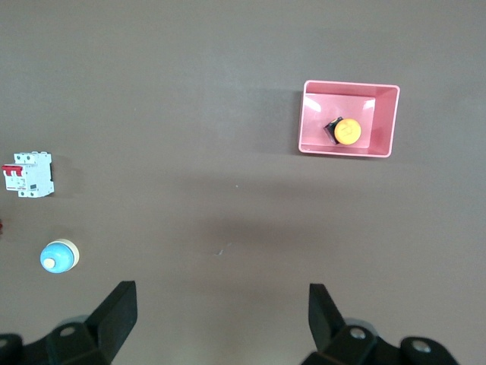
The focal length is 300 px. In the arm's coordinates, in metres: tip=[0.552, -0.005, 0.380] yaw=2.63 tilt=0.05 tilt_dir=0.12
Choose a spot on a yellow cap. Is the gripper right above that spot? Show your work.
Yellow cap: at (346, 132)
Where the gripper would land: (246, 185)
Gap right in the image ≈ 0.155 m
Gap up in the image ≈ 0.092 m
Image right, in the arm's axes = (cos(yaw), sin(yaw)) = (cos(2.63), sin(2.63)) = (-0.872, 0.490)
Image up, in the arm's axes = (-sin(yaw), cos(yaw)) = (-0.490, -0.872)
Move = gap right * image right + gap up * image up = 0.155 * (-0.872, 0.490) + 0.092 * (-0.490, -0.872) = (-0.180, -0.004) m
New position = tip + move = (0.552, -0.005) + (-0.180, -0.004) = (0.372, -0.009) m
Distance to move = sqrt((-0.180)^2 + (-0.004)^2) = 0.180 m
Lined up (within 0.02 m)? 0.180 >= 0.02, so no
